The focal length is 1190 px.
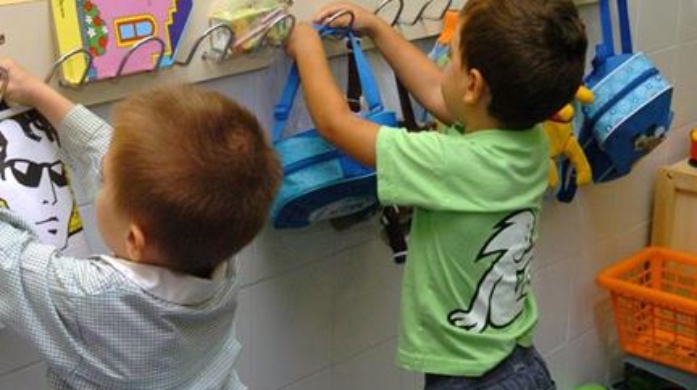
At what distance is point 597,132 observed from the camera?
2.17 m

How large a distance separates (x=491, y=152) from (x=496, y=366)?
33 cm

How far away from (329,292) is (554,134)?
0.49 metres

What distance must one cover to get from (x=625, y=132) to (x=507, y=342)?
613mm

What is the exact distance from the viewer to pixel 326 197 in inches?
66.5

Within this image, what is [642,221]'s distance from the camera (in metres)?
2.75

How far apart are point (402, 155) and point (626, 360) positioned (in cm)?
125

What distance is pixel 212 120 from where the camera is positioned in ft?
3.90

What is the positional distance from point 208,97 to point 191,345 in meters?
0.28

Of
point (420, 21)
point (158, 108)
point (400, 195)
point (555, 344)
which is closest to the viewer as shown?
point (158, 108)

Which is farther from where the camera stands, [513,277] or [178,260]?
[513,277]

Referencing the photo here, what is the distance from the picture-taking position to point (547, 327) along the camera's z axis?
2.49 m

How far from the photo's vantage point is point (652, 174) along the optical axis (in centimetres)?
273

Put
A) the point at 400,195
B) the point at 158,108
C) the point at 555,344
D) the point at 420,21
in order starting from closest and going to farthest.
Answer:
the point at 158,108, the point at 400,195, the point at 420,21, the point at 555,344

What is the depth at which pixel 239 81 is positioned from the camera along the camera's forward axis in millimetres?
1696

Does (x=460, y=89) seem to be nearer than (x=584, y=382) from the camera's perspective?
Yes

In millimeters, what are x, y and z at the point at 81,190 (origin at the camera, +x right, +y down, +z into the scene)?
(-343, -5, 1524)

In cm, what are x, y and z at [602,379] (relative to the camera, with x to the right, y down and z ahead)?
(58, 42, 275)

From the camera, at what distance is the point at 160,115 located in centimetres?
118

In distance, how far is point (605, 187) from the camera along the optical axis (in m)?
2.55

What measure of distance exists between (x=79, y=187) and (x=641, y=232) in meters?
1.60

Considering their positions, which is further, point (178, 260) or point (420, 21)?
point (420, 21)

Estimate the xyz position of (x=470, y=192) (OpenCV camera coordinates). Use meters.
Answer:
(0.16, 0.00, 1.59)
